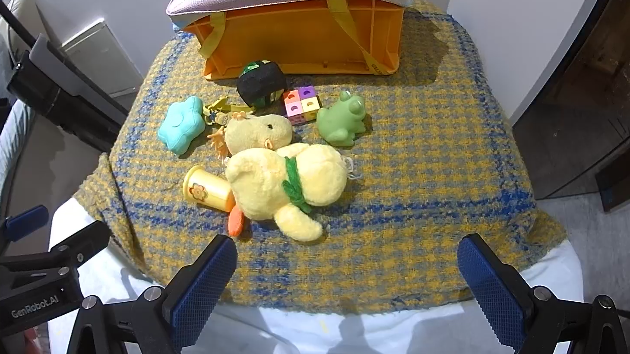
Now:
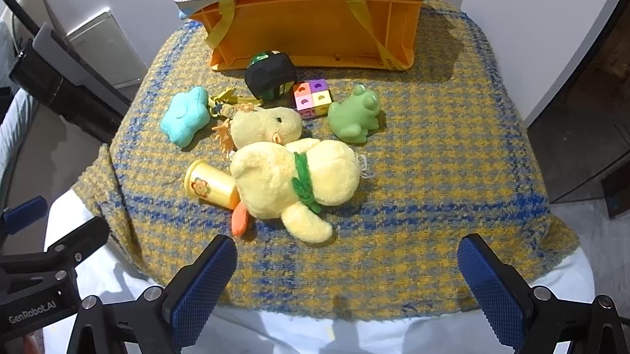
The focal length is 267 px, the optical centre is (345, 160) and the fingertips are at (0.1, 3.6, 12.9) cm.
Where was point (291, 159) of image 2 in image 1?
[281, 163]
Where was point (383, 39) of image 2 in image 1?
[367, 45]
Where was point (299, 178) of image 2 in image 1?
[289, 180]
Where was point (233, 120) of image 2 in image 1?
[227, 128]
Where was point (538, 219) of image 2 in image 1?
[523, 214]
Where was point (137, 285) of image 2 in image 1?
[139, 284]
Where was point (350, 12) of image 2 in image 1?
[335, 21]
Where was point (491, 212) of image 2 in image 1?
[475, 208]
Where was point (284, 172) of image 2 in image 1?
[276, 175]
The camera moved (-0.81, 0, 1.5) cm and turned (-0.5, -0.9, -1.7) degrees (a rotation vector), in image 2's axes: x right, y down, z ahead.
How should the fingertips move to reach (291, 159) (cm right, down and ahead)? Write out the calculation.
Match in image 1: (281, 163)
Lens distortion: small
Corrected for the turn = (281, 163) rotated by (0.5, 0.9, 1.7) degrees = (285, 159)
Parallax in x = 285 - 291 = -6 px, too small to triangulate
Depth by eye ~ 22.7 cm
Right of the camera = (x - centre x) * depth / focal length = (291 - 345) * 22.7 / 267 = -4.6 cm
Down from the camera = (y - centre y) * depth / focal length = (159 - 160) * 22.7 / 267 = -0.1 cm
From the fingertips = (right, down, depth) - fingertips = (-4.6, -0.1, 22.7) - (0.1, 3.6, 12.9) = (-4.7, -3.7, 9.8) cm
Between the fingers? no
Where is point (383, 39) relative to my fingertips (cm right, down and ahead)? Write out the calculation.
Match in image 1: (367, 45)
Lens distortion: small
Corrected for the turn = (367, 45) rotated by (0.5, 0.9, 1.7) degrees = (375, 43)
Parallax in x = 375 - 383 = -8 px, too small to triangulate
Depth by eye ~ 28.8 cm
Right of the camera ~ 4.4 cm
Down from the camera ~ -14.3 cm
From the fingertips = (right, down, depth) - fingertips = (4.4, -14.3, 28.8) - (0.1, 3.6, 12.9) = (4.3, -17.9, 15.9) cm
Between the fingers? no
